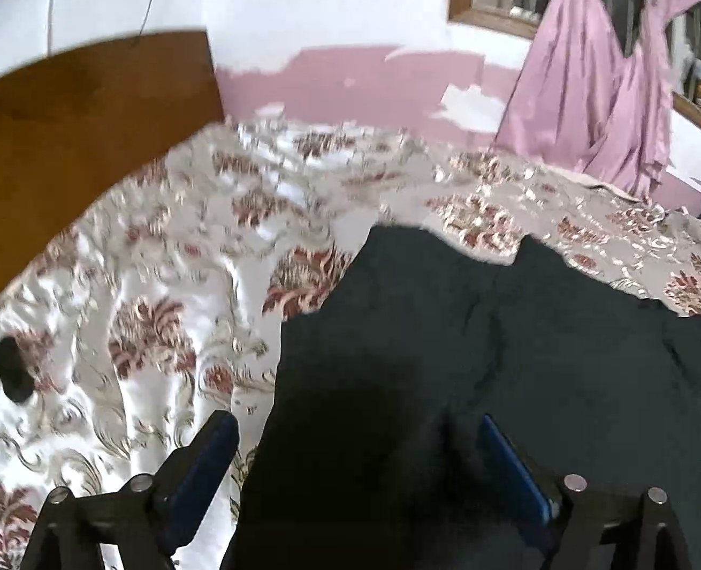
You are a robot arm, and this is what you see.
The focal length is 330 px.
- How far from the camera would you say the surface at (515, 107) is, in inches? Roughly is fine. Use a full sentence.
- Relative to the camera, the surface at (515, 107) sits at a depth of 36 inches.
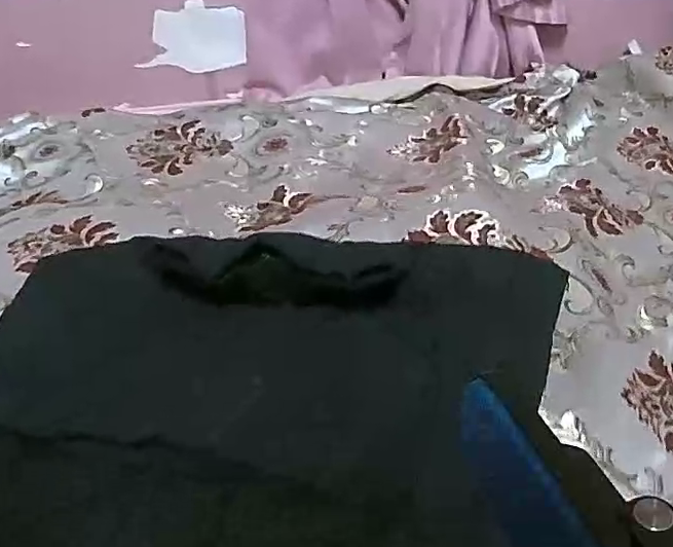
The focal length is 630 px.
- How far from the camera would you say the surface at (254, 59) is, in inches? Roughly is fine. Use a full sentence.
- Relative to the camera, the surface at (254, 59) sits at a depth of 52 inches.
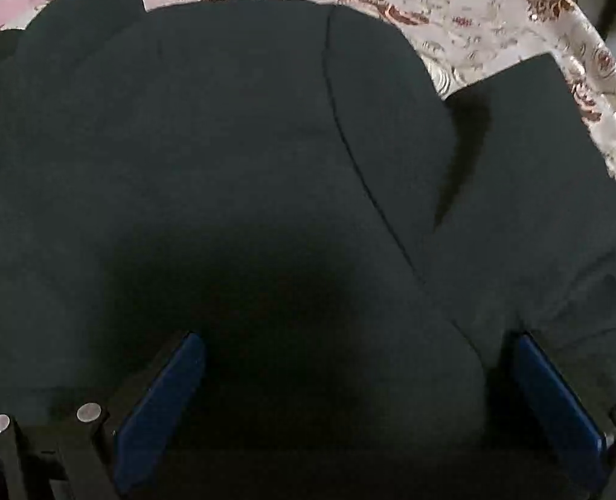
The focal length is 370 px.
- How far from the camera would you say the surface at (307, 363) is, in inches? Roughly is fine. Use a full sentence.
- Relative to the camera, the surface at (307, 363) sits at a depth of 4 inches.
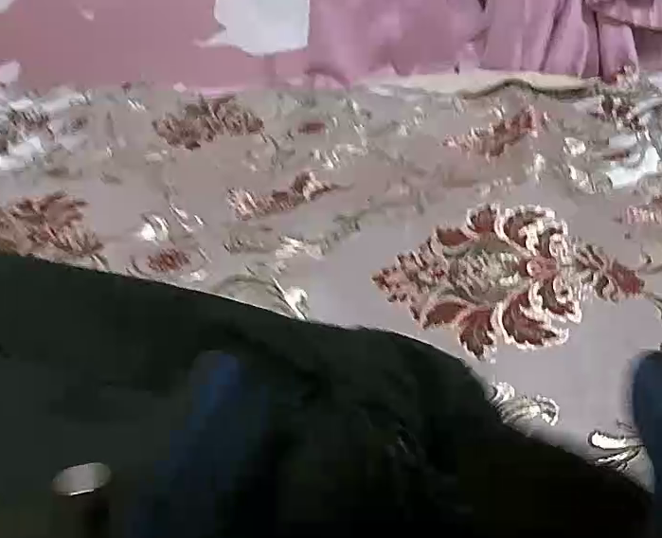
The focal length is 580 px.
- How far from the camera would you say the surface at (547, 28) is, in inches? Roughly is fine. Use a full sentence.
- Relative to the camera, the surface at (547, 28) sits at a depth of 37 inches.
